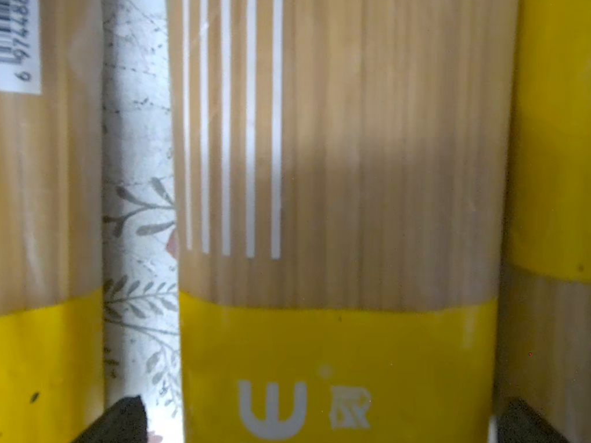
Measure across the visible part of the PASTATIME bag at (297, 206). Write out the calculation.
True span: about 7.5 cm
Edges: (177, 206), (501, 206)
Span in pixels = 501 - 177 = 324 px
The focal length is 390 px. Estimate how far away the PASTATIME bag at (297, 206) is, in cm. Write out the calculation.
Depth = focal length * true span / span in pixels = 390 * 7.5 / 324 = 9.0 cm
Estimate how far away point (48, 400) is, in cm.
9.4
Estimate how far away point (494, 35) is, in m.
0.09
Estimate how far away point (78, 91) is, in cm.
9.6
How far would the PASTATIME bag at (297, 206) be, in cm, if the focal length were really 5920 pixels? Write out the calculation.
Depth = focal length * true span / span in pixels = 5920 * 7.5 / 324 = 137.0 cm
